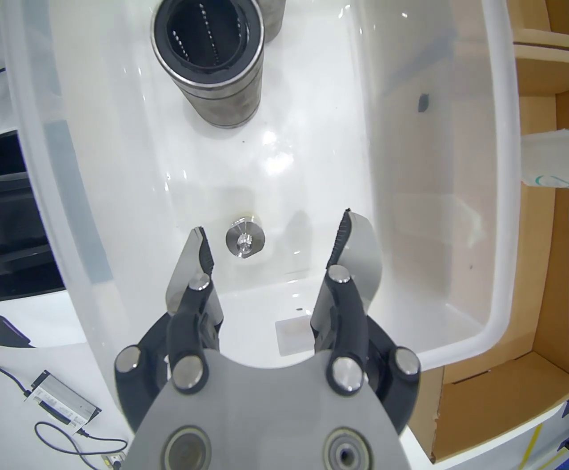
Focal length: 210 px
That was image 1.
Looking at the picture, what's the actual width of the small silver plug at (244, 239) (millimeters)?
about 25 mm
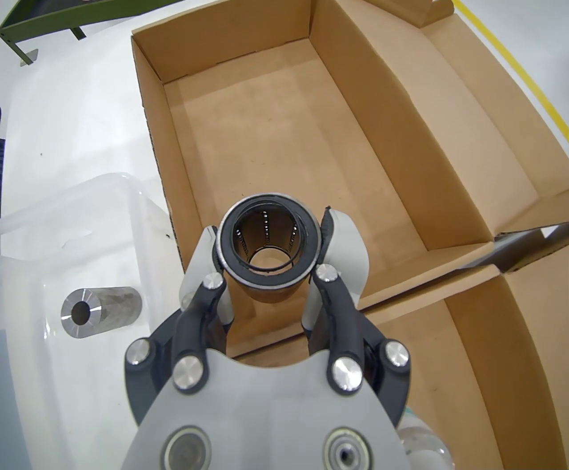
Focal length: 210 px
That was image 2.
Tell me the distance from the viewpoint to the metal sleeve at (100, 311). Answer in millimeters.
about 155 mm
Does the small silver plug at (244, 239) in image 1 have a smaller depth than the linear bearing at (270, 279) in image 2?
no
